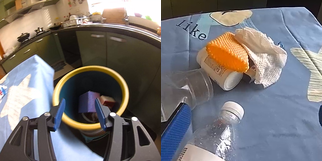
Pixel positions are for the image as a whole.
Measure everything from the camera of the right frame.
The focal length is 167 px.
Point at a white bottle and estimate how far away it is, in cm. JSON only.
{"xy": [219, 69], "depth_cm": 25.9}
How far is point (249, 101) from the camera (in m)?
0.269
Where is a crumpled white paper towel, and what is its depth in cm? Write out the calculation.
Location: (265, 55)
Edge pixels: (255, 29), (273, 83)
Apparent span = sqrt((273 - 255)**2 + (83 - 29)**2) = 57 px
Actual span ~ 10.7 cm
Distance = focal length * actual span / apparent span = 167 * 10.7 / 57 = 31.3 cm
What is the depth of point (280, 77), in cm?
31.7
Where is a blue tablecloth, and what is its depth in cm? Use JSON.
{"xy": [281, 139], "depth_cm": 22.3}
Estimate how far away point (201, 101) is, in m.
0.230
